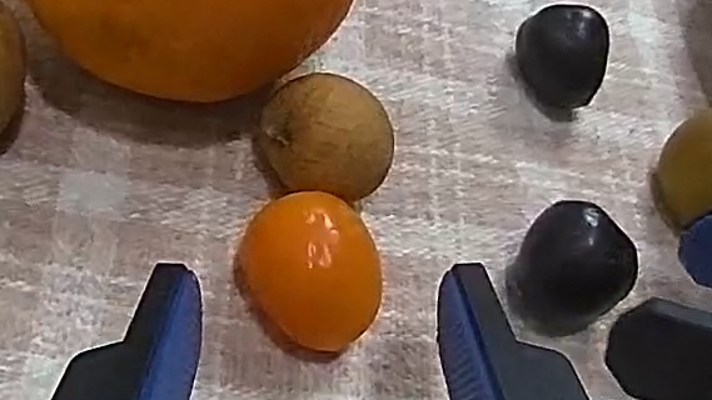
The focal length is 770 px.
(1) how far is the dark fruit at (574,269) from the small mandarin at (310,274) in real life
In centimeters, please. No need to be exact.
Solution: 5 cm
(2) What's the depth to the small mandarin at (310,274)? In centimeters, please. No need to be exact.
Solution: 13 cm
(3) Confirm or deny: the small mandarin at (310,274) is wider than 1 cm. Yes or no?
Solution: yes
